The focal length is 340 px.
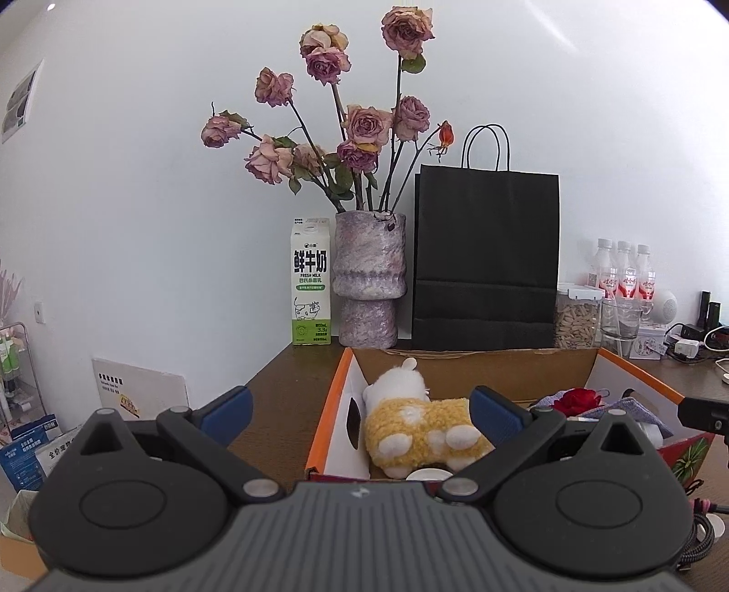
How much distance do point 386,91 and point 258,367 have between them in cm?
66.8

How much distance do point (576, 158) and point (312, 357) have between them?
2.195 ft

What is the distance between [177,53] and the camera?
0.64 meters

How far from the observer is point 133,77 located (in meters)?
0.66

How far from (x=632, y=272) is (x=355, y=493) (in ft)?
2.53

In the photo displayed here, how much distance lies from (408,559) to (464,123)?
716mm

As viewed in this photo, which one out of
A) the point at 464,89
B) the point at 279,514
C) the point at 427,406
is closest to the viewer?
the point at 279,514

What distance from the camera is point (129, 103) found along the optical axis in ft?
2.23

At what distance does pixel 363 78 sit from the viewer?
605 millimetres

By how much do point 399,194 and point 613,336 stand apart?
0.48m

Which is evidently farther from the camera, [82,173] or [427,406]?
[82,173]

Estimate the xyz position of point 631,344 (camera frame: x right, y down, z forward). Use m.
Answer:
(0.506, 0.075, 0.487)

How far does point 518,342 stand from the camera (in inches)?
21.48

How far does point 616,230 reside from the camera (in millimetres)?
581

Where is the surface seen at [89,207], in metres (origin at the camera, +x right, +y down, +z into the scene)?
(-0.823, -0.295, 0.756)

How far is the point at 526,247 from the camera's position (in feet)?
1.71

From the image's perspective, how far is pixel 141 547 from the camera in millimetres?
35

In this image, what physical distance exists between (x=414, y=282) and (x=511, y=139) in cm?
36.9

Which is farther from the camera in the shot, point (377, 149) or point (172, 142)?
point (172, 142)

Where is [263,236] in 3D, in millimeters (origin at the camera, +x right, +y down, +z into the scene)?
(-209, -146, 696)

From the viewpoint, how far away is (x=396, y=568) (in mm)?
39

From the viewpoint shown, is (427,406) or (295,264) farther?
(295,264)

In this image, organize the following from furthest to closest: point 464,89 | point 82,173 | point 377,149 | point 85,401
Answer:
point 85,401, point 82,173, point 464,89, point 377,149
